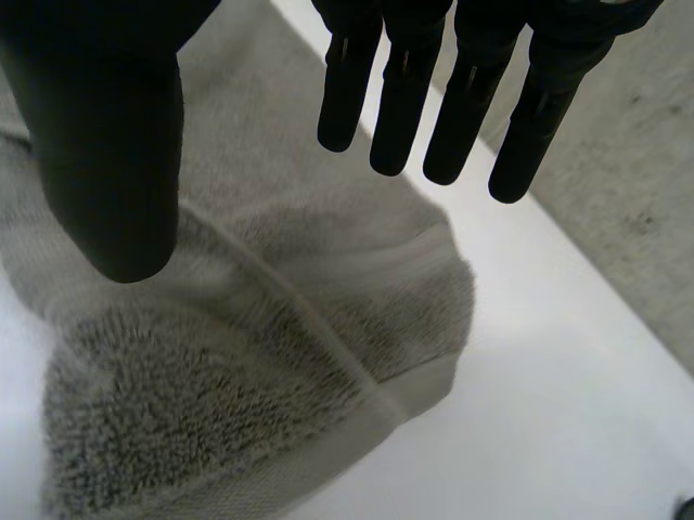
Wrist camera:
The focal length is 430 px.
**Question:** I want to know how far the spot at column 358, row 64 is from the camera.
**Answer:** 5.4 inches

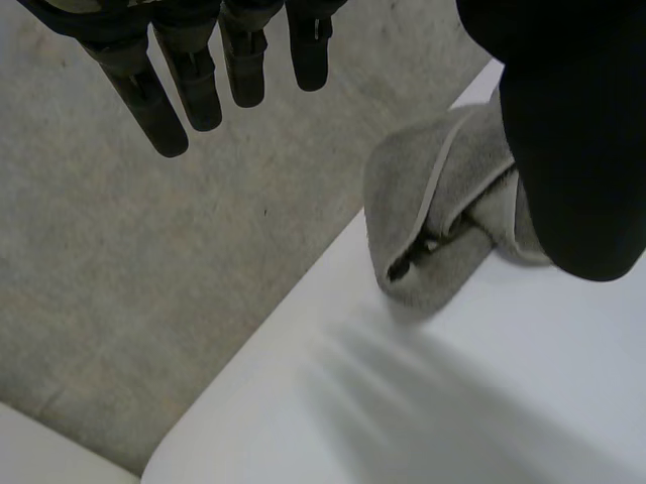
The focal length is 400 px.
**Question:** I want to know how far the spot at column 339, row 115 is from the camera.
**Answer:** 21.7 inches

